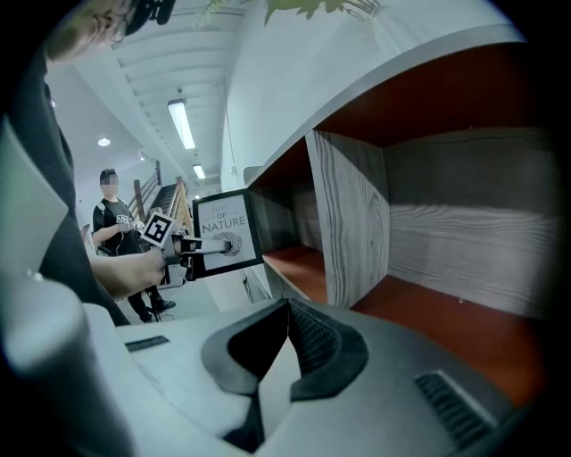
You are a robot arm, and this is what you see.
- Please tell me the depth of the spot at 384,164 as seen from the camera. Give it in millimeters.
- 156 millimeters
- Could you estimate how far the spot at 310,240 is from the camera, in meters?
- 0.386 meters
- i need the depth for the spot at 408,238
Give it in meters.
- 0.154 meters
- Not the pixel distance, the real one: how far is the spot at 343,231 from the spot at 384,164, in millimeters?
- 130 millimeters
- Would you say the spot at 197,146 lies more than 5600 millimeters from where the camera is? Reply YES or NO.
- NO
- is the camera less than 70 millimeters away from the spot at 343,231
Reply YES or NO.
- NO
